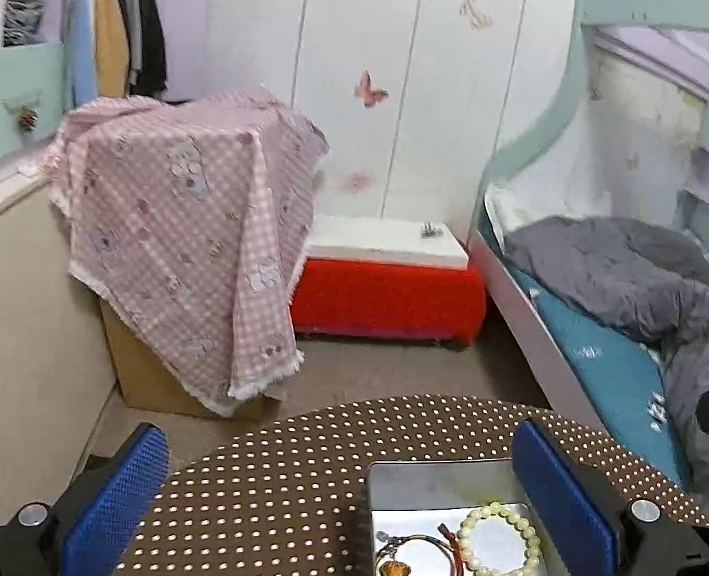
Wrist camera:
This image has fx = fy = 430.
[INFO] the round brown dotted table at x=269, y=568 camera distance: 23.2 centimetres
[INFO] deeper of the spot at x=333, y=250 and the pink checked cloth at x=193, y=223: the spot at x=333, y=250
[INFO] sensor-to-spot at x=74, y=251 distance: 81.6 centimetres
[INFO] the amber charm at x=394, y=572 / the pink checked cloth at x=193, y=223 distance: 79.4 centimetres
